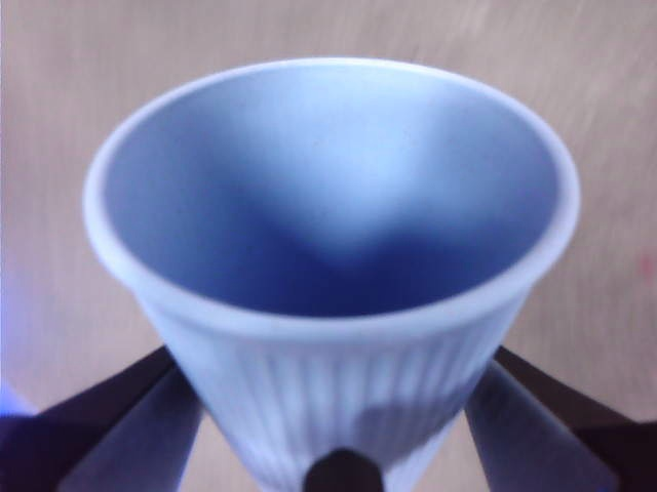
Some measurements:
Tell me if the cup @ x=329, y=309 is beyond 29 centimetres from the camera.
no
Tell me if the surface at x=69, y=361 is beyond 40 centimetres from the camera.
no
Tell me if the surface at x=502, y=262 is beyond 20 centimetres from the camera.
no
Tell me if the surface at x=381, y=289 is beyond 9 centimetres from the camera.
yes
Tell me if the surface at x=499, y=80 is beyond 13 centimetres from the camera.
yes
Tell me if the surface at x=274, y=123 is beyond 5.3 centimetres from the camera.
yes
